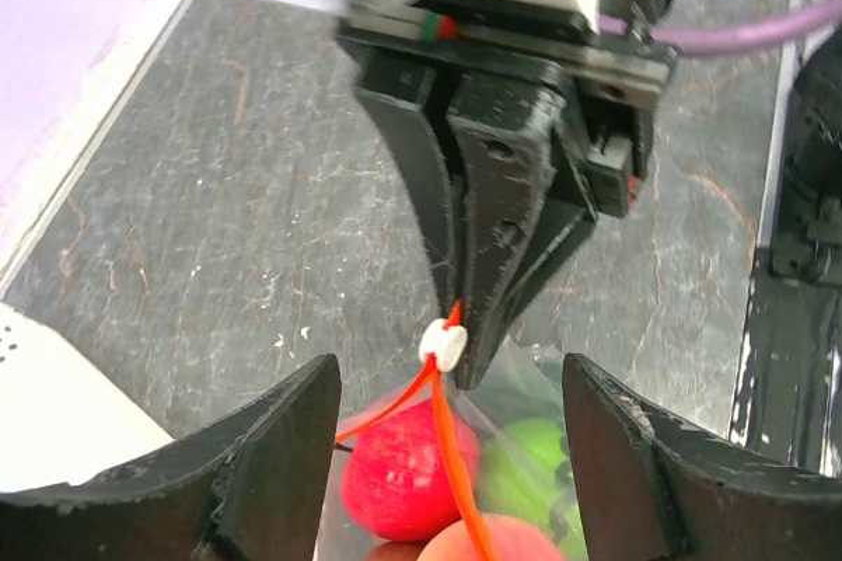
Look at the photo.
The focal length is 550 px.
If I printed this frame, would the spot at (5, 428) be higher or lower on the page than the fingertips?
Lower
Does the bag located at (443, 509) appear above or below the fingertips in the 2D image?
Below
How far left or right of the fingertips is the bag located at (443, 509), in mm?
Left by 5 millimeters
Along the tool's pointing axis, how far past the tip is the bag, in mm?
14 millimeters
